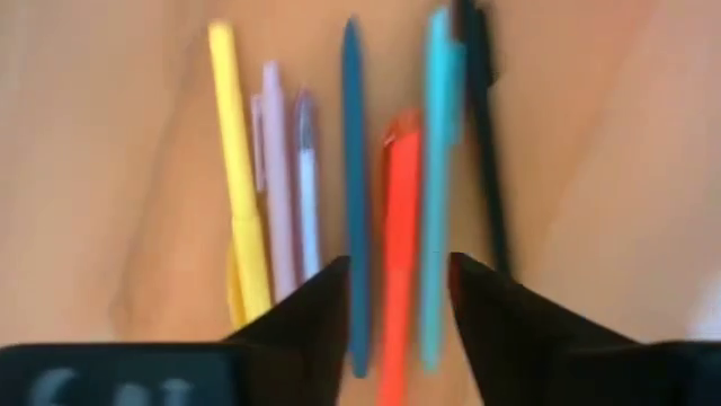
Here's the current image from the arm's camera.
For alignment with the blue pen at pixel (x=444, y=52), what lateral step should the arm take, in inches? 0.8 right
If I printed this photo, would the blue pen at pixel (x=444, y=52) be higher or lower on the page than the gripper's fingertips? Higher.
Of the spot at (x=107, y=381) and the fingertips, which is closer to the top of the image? The fingertips.
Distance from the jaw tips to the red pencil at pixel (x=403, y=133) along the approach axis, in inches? 1.6
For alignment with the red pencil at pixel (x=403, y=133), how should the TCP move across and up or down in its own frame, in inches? 0.2 right, 1.4 up
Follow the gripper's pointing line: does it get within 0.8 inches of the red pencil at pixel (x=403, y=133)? No.
